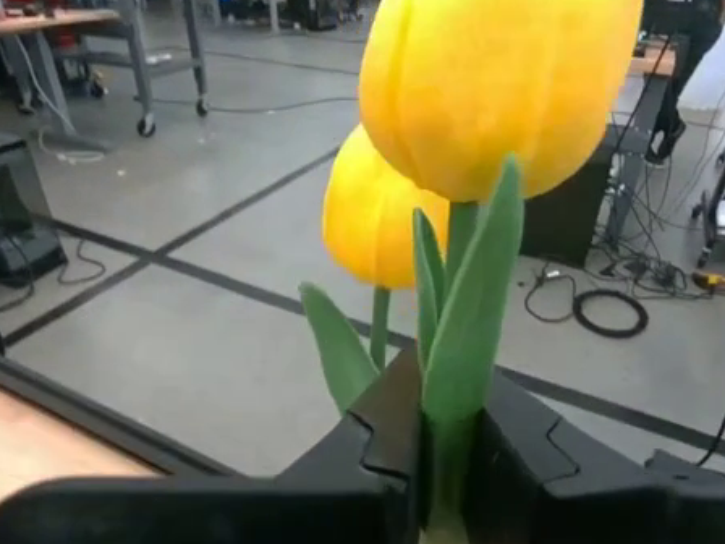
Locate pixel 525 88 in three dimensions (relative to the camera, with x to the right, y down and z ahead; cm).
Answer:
(2.2, -2.5, 6.9)

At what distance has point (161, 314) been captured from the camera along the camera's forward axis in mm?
1930

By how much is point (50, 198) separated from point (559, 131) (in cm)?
313.0

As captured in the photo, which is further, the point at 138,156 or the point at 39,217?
the point at 138,156

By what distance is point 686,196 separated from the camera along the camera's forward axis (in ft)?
9.763

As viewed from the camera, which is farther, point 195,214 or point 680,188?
point 680,188

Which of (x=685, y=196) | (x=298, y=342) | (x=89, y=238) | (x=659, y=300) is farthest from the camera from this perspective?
(x=685, y=196)

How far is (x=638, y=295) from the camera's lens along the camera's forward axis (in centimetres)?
213.0

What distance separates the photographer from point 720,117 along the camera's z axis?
3445 millimetres

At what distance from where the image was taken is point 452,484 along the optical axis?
80mm

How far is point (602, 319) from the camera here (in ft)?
6.521

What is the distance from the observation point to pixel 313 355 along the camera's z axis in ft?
5.760

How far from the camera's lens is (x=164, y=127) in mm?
3673

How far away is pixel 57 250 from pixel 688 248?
2.875 m

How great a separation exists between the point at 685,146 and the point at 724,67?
543 millimetres

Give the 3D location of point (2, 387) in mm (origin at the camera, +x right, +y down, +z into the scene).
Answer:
(-311, 100, 461)

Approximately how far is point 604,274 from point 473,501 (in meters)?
2.417

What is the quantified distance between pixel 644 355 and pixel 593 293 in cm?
37.9

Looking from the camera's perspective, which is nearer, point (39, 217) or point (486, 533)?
point (486, 533)

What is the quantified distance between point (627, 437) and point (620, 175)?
1.264m

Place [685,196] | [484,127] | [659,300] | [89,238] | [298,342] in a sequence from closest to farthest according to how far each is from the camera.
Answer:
[484,127] → [298,342] → [659,300] → [89,238] → [685,196]

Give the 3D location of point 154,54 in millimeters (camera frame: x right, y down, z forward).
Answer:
(-1448, -1521, 3708)

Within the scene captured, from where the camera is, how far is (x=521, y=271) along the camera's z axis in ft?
7.429
